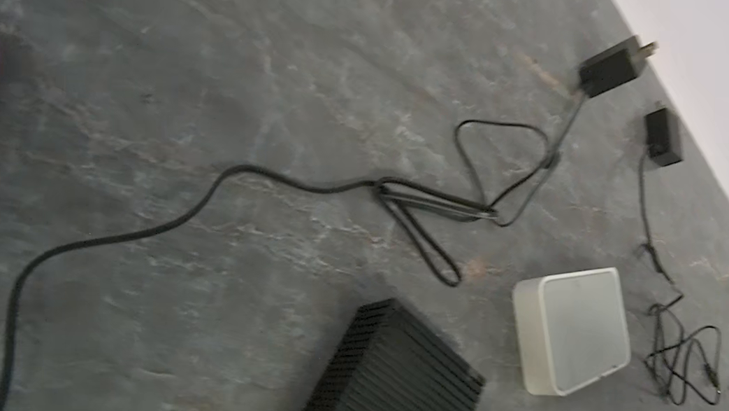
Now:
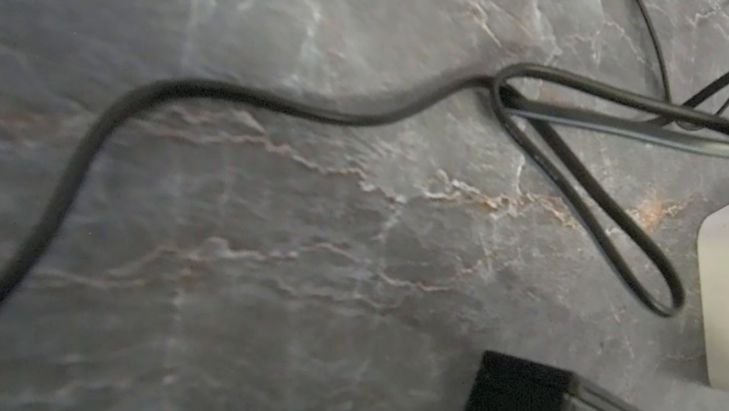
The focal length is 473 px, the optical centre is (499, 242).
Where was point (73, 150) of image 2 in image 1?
[210, 183]
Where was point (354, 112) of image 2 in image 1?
[312, 187]
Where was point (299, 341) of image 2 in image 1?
[276, 274]
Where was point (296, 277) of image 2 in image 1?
[278, 247]
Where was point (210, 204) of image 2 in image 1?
[251, 211]
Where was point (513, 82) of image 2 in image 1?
[386, 184]
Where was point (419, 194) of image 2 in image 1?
[337, 227]
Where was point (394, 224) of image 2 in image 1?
[324, 237]
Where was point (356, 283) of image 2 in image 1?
[303, 257]
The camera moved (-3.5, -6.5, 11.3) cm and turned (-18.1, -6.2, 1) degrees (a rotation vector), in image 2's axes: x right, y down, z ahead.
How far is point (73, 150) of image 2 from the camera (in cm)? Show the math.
Match in image 1: (210, 183)
Lens distortion: small
Corrected for the turn = (210, 183) rotated by (18.1, 6.2, -1) degrees = (252, 33)
Disparity in x = 252 - 73 = 179 px
Pixels from centre = 252 - 499 = -247 px
Depth = (focal length · move right - pixels from centre · move ahead) / disparity = (473 · (-3.5) - (-247) · 11.3) / 179 = (-1655.5 - (-2791.1)) / 179 = 1135.6 / 179 = 6.3 cm
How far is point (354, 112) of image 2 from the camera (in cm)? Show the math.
Match in image 1: (312, 187)
Lens distortion: small, but non-square pixels can throw off triangulation
Depth by eye ≈ 8.9 cm
